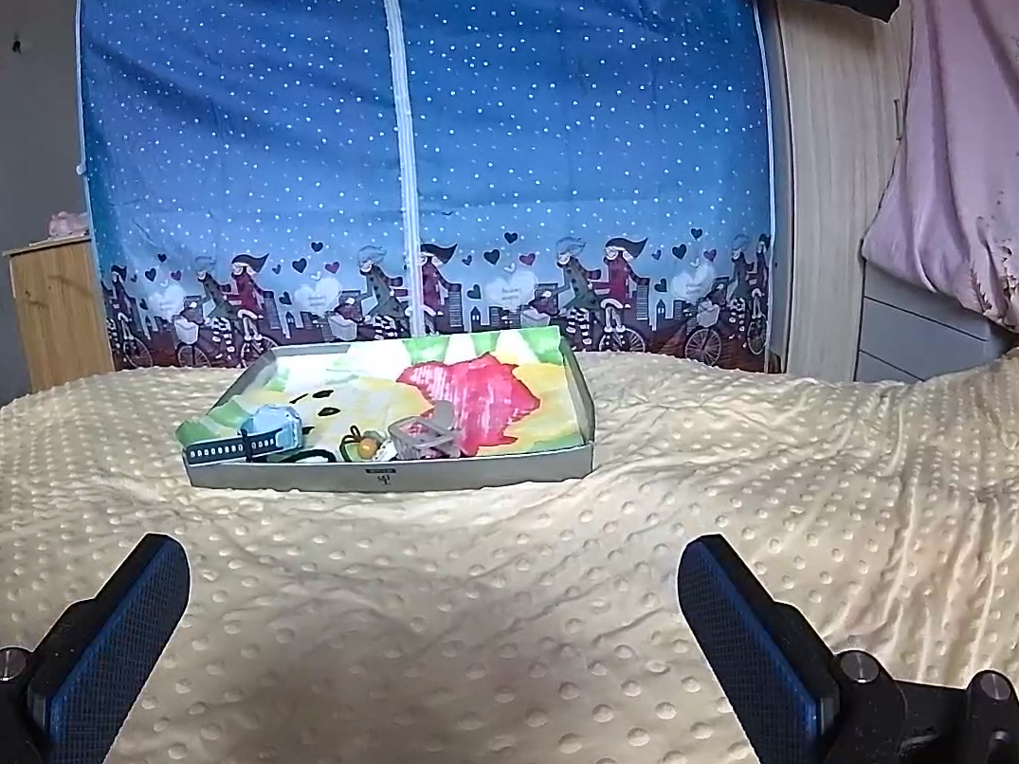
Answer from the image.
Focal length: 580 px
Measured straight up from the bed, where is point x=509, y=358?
Its height is 18 millimeters.
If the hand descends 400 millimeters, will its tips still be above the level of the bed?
no
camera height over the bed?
The camera is at 242 millimeters.
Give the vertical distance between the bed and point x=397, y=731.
Its height is 0 millimeters.
